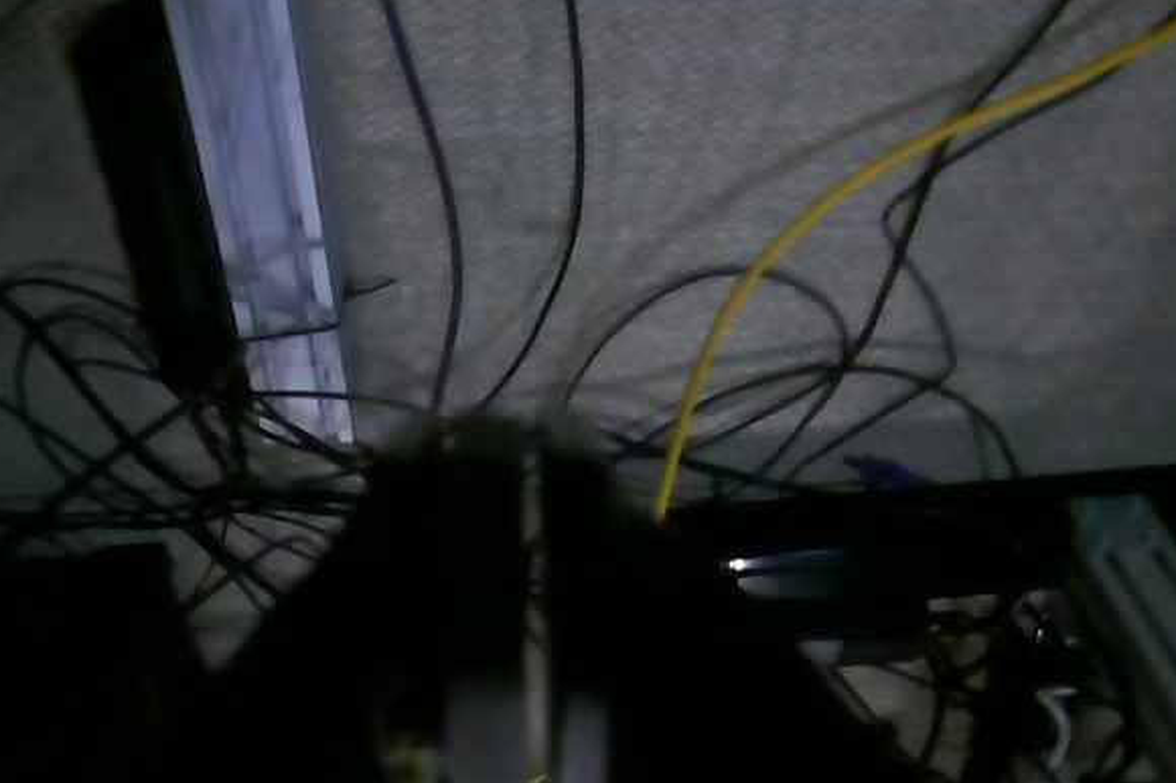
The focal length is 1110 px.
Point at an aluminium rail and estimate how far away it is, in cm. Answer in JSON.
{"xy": [254, 118], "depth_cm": 54.6}
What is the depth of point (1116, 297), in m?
0.662
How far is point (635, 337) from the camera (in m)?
0.669
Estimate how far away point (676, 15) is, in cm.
54.5
